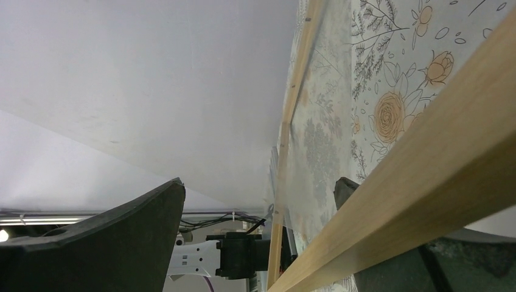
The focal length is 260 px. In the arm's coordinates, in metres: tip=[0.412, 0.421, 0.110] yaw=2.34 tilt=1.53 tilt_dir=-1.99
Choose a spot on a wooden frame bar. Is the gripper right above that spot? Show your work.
Wooden frame bar: at (441, 182)
Where the gripper would land: (427, 183)
Error right in the image ~ 0.098 m
Error up in the image ~ -0.018 m
Image right, in the arm's axes = (cos(yaw), sin(yaw)) = (cos(2.34), sin(2.34)) = (-0.696, 0.718)
Image up, in the arm's axes = (-sin(yaw), cos(yaw)) = (-0.718, -0.696)
Move = error right * image right + error up * image up = 0.098 * (-0.696, 0.718) + (-0.018) * (-0.718, -0.696) = (-0.055, 0.083) m
Target = tip + move = (0.412, 0.421) + (-0.055, 0.083) = (0.357, 0.504) m
Length of the move = sqrt((-0.055)**2 + 0.083**2) = 0.100 m
Lined up (within 0.02 m)? 0.100 >= 0.02, so no
